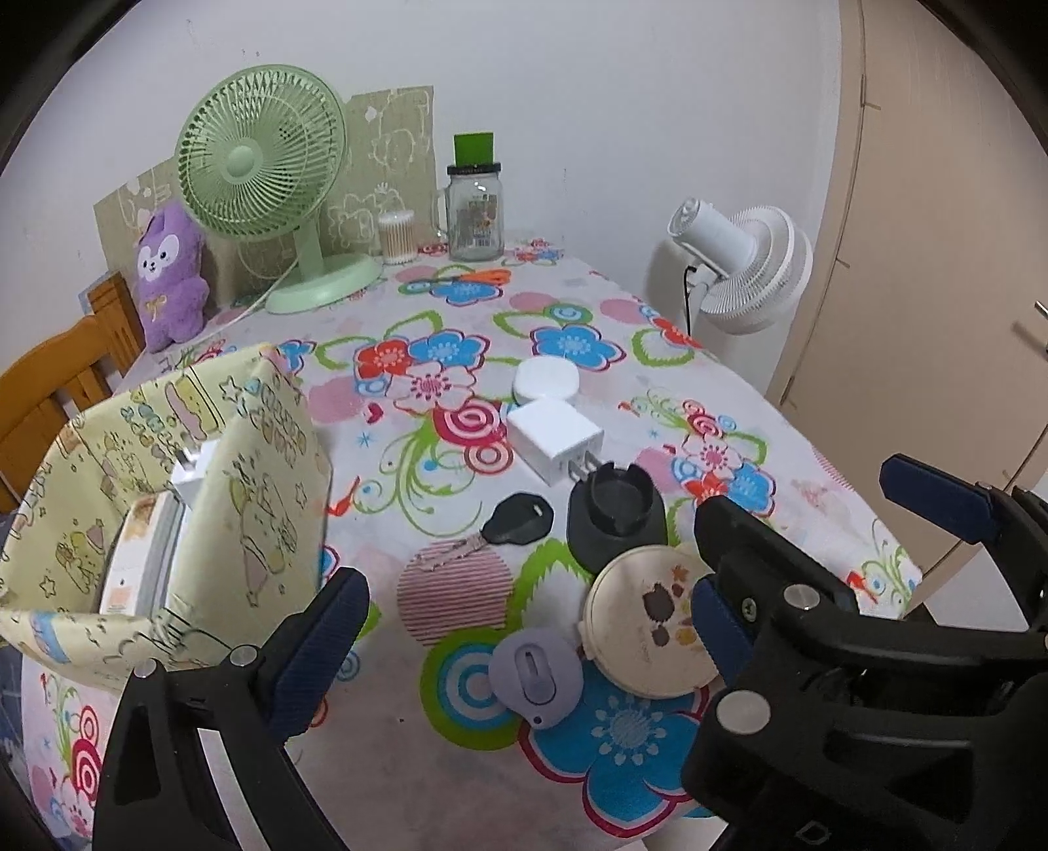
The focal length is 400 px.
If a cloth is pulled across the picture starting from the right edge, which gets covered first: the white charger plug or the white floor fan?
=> the white floor fan
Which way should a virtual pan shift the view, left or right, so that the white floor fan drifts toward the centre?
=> right
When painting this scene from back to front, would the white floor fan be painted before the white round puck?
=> yes
